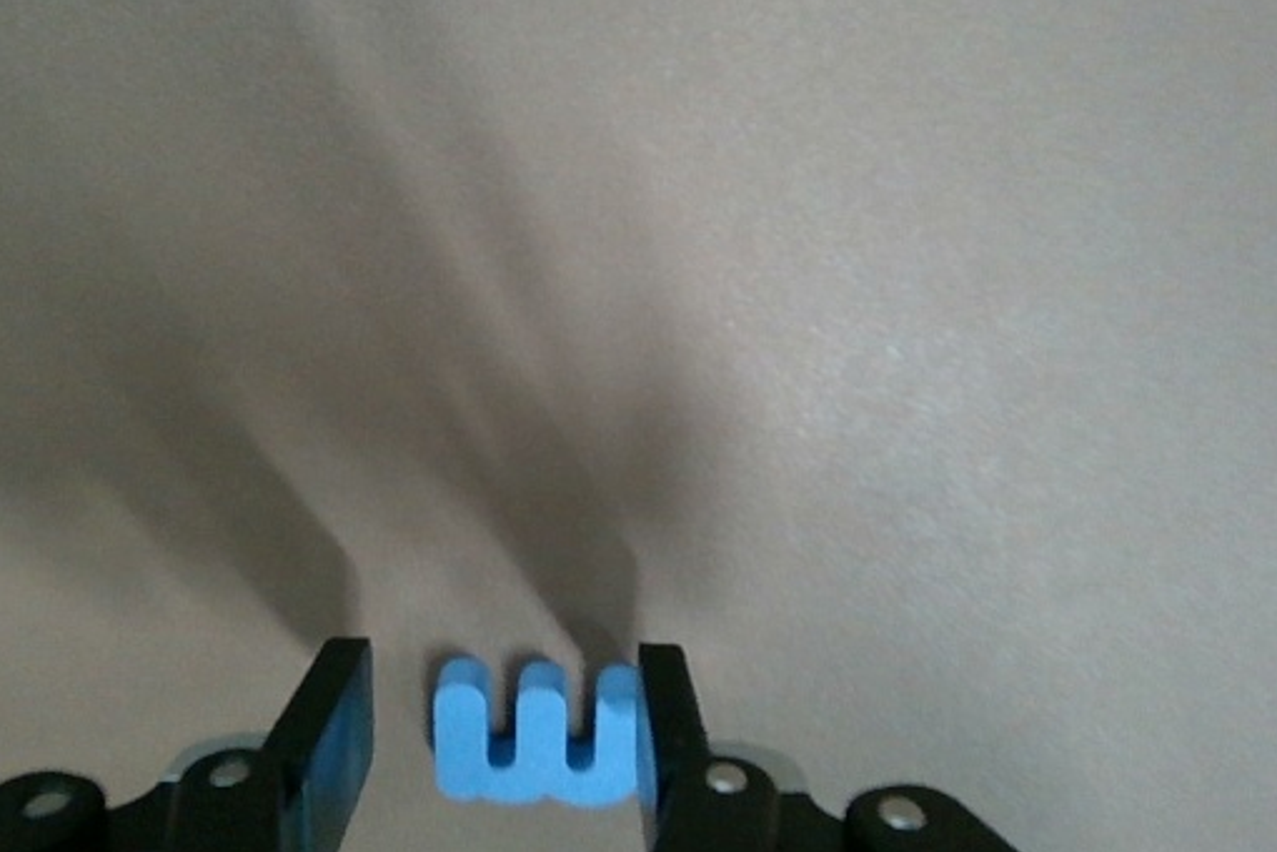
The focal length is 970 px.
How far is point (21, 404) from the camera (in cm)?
16.0
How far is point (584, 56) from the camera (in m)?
0.141
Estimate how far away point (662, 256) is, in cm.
14.9
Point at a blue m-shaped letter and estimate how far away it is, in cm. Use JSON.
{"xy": [534, 740], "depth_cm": 16.6}
